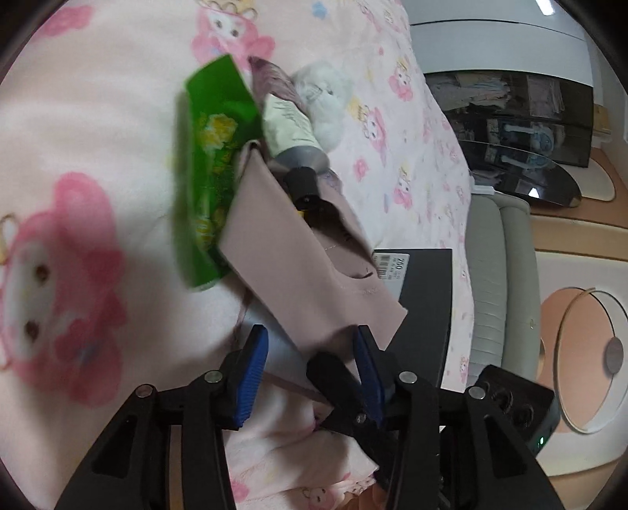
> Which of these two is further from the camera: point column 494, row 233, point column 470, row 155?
point column 470, row 155
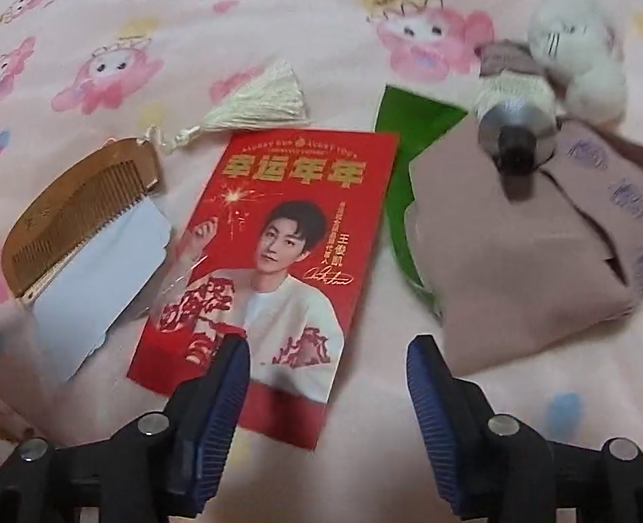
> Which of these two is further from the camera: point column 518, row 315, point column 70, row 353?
point column 70, row 353
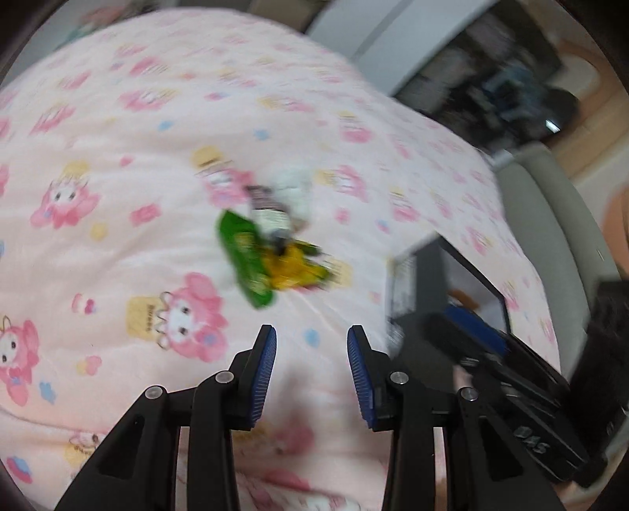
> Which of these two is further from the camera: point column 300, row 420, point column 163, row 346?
point column 300, row 420
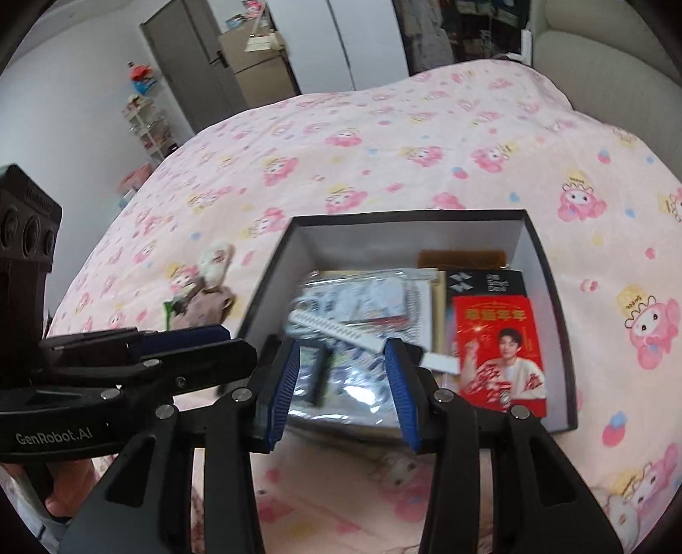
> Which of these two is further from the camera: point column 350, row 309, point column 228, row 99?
point column 228, row 99
